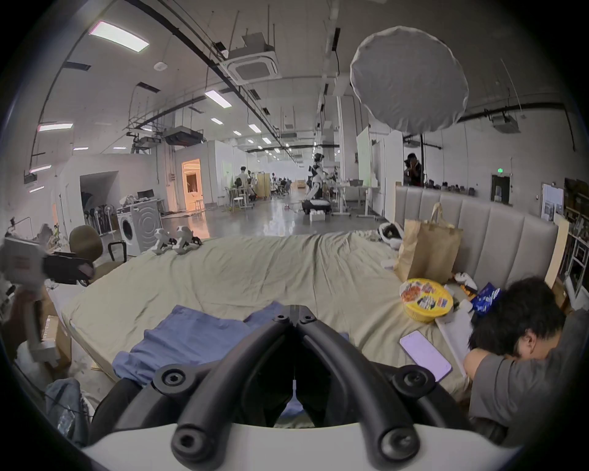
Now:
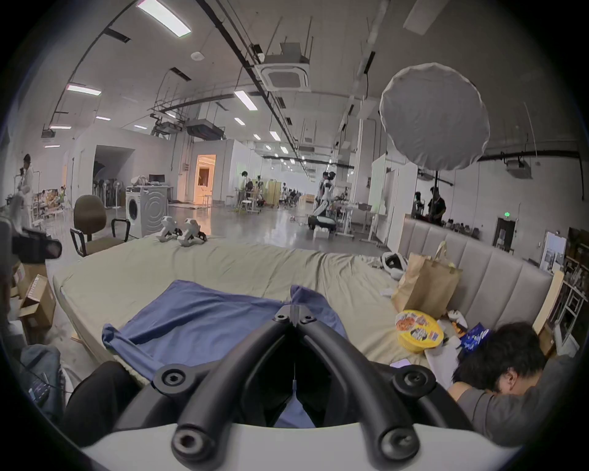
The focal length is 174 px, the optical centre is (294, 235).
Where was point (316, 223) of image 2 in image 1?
[310, 207]
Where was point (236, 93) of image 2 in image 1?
[208, 94]
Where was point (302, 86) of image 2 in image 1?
[271, 74]
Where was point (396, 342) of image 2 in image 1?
[404, 314]
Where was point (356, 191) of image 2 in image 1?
[345, 169]
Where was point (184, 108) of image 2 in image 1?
[159, 120]
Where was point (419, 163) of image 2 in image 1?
[401, 128]
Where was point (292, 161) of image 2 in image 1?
[276, 150]
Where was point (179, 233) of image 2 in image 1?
[174, 242]
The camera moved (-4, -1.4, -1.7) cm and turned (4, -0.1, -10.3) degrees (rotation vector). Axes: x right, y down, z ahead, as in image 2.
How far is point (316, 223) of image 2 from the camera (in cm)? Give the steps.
Match in image 1: (310, 207)
Lens distortion: small
Corrected for the turn = (310, 207) rotated by (-4, 0.1, 10.3) degrees = (314, 223)
Disparity in x = 314 − 316 = -2 px, too small to triangulate
Estimated depth ≈ 422.6 cm
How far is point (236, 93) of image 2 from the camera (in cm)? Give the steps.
Match in image 1: (208, 94)
Lens distortion: too large to triangulate
Estimated depth ≈ 333.0 cm
